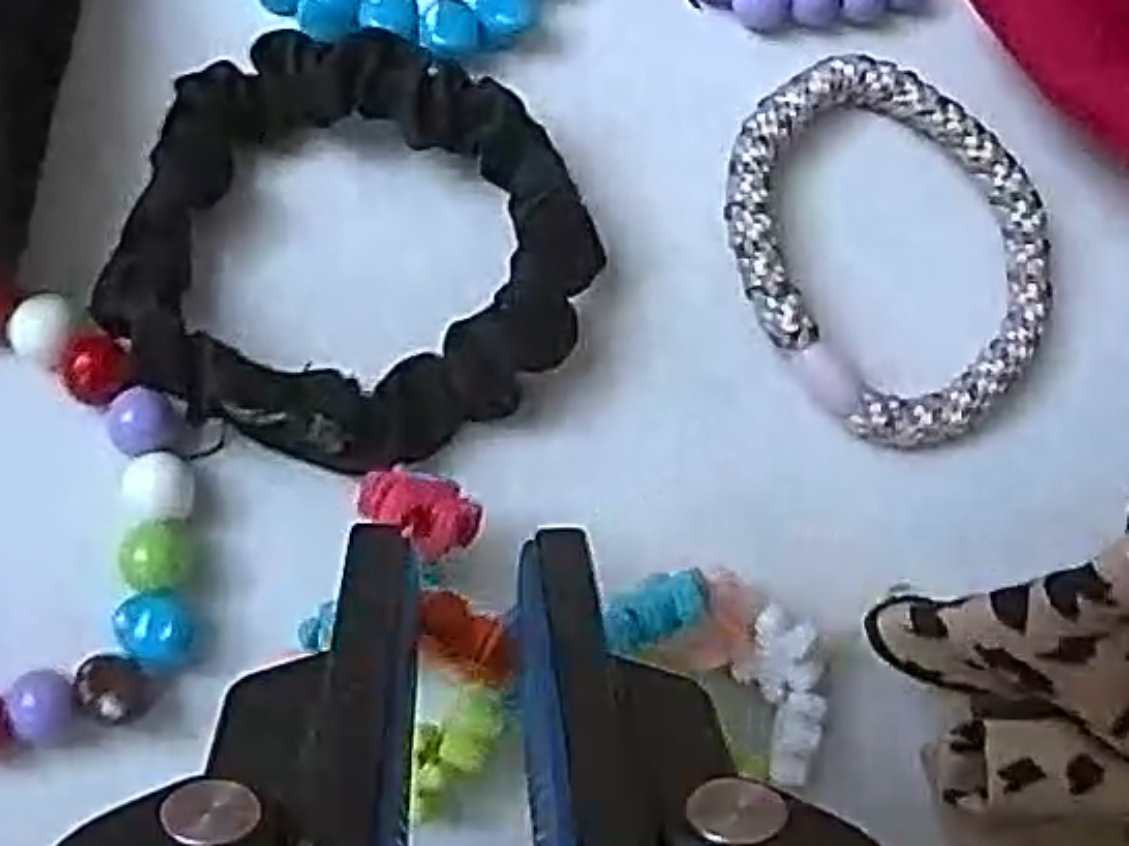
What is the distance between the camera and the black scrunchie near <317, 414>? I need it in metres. About 0.160 m from the camera.
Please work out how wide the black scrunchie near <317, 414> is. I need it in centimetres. About 6.1 cm.
